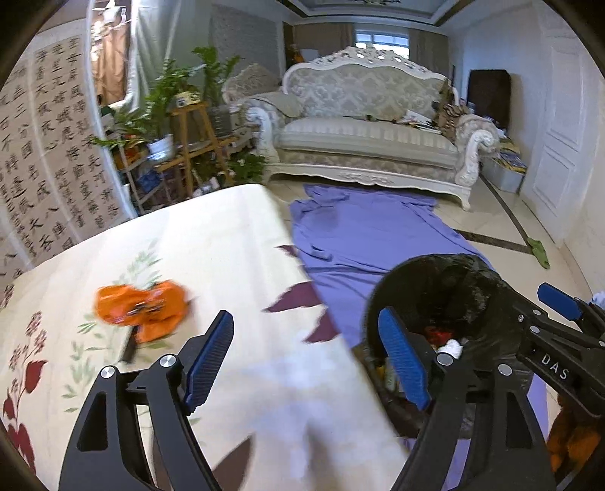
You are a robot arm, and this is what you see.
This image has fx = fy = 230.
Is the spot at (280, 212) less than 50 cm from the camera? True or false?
true
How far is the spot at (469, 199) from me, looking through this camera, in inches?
approx. 60.9 in
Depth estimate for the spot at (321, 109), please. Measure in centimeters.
approx. 178.7 cm
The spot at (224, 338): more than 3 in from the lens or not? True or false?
true
